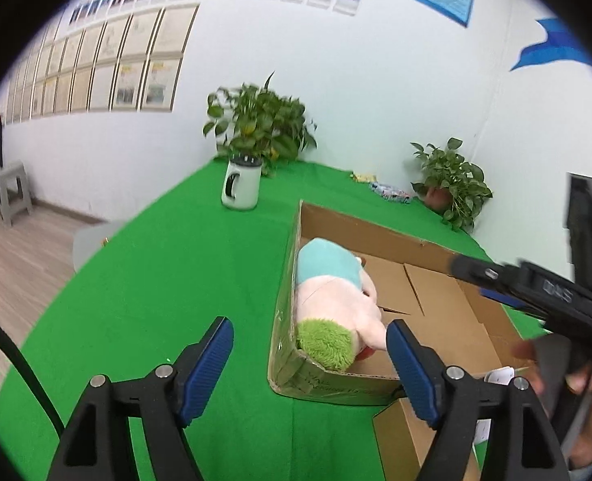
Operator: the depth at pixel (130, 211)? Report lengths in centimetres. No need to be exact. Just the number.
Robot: 146
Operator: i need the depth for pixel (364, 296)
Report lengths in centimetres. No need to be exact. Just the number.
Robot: 28
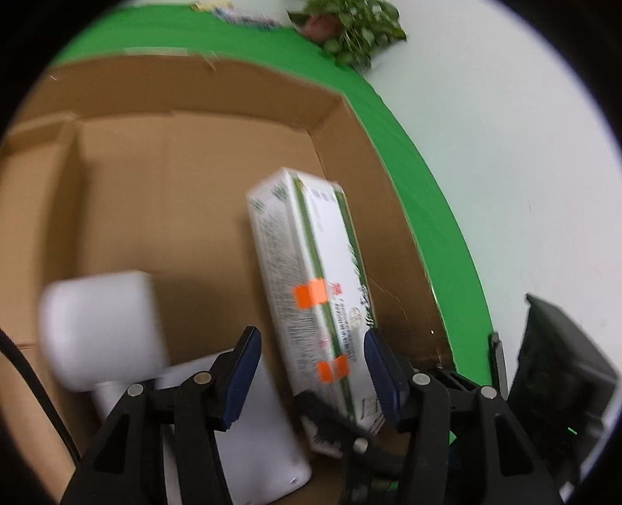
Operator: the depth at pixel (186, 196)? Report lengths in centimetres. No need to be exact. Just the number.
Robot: 15
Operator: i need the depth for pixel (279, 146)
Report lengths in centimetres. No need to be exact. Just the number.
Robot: 22
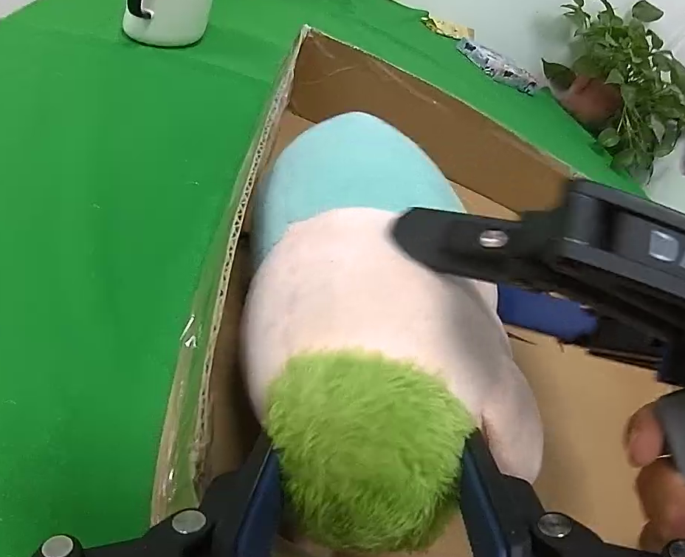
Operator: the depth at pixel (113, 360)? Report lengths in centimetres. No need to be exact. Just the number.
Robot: 19
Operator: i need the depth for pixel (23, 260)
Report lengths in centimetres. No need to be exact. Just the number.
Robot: 20
